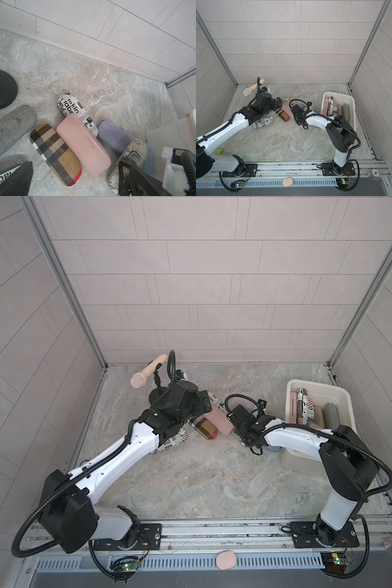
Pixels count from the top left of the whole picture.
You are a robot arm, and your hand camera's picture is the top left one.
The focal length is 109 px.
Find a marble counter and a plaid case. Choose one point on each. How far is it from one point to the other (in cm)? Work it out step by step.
Marble counter: pixel (116, 94), depth ≈ 46.0 cm
Plaid case: pixel (54, 152), depth ≈ 26.2 cm
Difference in the image plane ≈ 25.3 cm
Depth difference = 46.0 − 26.2 = 19.8 cm
Distance = √(difference in the image plane² + depth difference²) = √(25.3² + 19.8²) = 32.1 cm
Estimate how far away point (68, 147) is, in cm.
27.8
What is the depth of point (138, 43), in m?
0.457
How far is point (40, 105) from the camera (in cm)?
32.6
